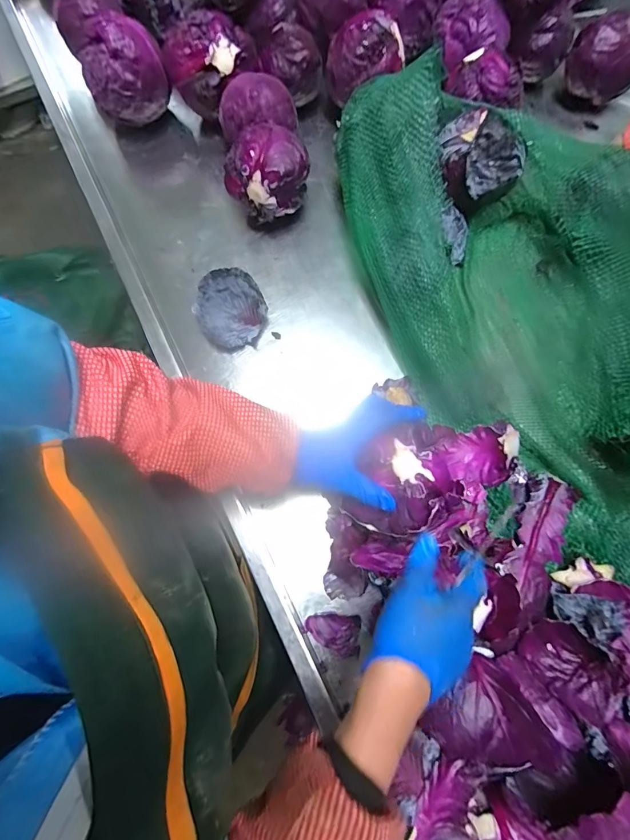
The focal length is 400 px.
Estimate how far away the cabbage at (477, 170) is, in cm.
55.1
